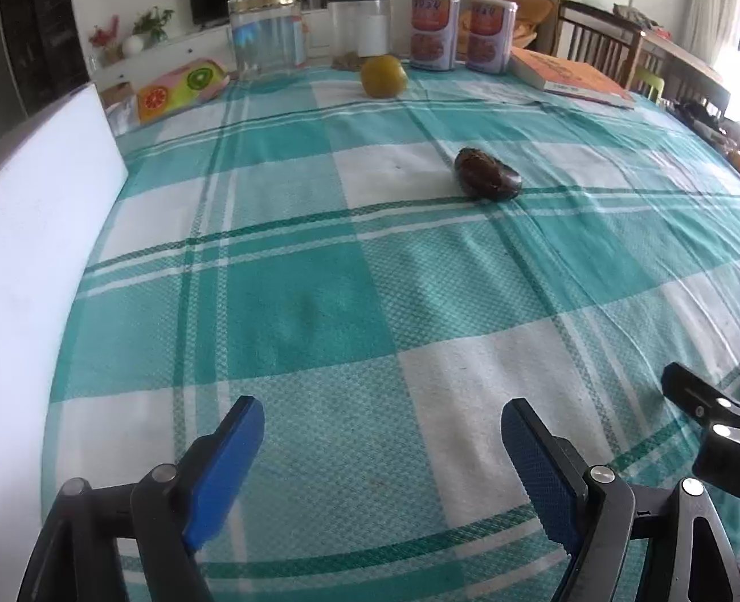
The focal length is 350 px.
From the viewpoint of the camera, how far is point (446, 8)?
0.32 m

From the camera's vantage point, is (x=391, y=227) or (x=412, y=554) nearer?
(x=412, y=554)

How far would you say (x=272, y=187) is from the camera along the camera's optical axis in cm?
22.3

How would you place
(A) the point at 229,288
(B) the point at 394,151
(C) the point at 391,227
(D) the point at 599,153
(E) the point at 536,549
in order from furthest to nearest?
(D) the point at 599,153, (B) the point at 394,151, (C) the point at 391,227, (A) the point at 229,288, (E) the point at 536,549

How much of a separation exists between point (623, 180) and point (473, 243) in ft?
0.64

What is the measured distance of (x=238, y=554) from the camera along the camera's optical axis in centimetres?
9.6

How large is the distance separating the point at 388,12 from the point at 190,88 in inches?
10.52

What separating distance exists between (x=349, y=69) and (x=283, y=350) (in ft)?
1.34

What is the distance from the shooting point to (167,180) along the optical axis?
240 millimetres

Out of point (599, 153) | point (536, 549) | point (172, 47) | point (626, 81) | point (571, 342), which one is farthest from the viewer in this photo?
point (172, 47)

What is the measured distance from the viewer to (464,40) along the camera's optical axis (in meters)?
0.40

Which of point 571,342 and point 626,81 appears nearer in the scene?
point 571,342

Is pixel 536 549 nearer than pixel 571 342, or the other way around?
pixel 536 549

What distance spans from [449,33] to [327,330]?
425 mm

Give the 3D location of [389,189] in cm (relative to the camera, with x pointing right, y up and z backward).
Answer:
(1.3, 7.1, -21.8)

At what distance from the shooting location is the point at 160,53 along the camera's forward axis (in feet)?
5.68

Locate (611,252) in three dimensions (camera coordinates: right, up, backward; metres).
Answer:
(0.155, 0.032, -0.187)

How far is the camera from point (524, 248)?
0.18 metres

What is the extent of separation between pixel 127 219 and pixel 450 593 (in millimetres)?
291

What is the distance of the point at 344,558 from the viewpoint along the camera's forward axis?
98mm

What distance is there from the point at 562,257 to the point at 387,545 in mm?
174

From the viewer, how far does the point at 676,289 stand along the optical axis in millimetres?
168

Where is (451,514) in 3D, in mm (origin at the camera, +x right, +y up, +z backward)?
(28, -76, -106)
